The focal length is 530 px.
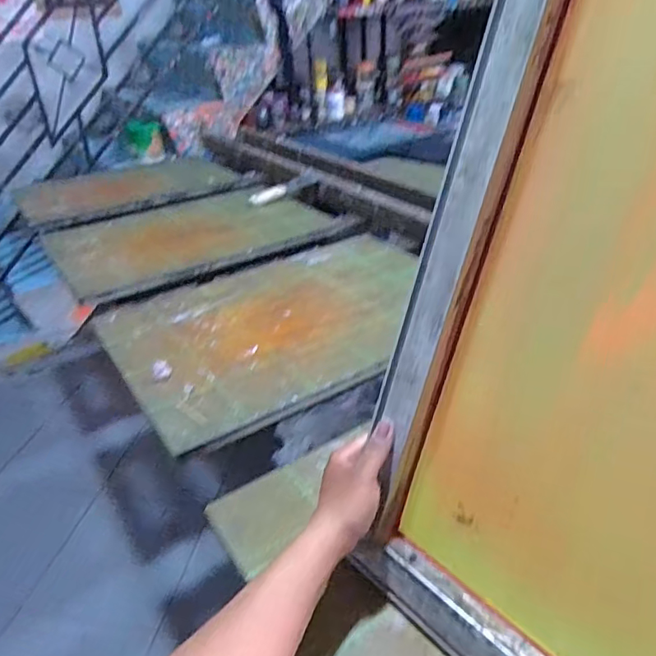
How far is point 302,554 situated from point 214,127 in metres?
2.286

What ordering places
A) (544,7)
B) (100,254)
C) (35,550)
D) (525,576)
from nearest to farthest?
(544,7) → (525,576) → (100,254) → (35,550)

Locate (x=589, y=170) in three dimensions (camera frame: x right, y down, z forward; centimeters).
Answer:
(17.1, -10.3, 34.9)

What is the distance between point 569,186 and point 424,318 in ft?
0.447

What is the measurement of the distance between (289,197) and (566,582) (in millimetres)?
1123

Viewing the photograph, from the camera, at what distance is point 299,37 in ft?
8.180

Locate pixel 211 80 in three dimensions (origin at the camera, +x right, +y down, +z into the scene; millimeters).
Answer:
(-506, -1074, 2321)

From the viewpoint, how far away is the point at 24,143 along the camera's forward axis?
88.00 inches

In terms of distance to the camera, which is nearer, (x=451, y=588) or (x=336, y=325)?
(x=451, y=588)

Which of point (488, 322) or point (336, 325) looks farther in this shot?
point (336, 325)

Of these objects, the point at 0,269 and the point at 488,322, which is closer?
the point at 488,322

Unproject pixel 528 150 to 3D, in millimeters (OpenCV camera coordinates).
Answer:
(141, -124, 375)

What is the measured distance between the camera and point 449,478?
43.5 cm

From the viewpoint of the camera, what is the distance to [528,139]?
375 millimetres

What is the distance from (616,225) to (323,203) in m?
1.009

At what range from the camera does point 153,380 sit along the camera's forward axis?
0.726 m

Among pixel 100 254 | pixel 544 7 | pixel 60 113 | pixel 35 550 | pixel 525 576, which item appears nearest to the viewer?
pixel 544 7

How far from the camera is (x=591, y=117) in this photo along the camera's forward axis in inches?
13.57

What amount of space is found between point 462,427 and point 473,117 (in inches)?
9.11

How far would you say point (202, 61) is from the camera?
2.294 m

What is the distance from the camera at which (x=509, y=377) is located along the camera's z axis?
15.57 inches

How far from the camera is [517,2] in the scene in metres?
0.348

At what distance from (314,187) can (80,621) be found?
4.247ft
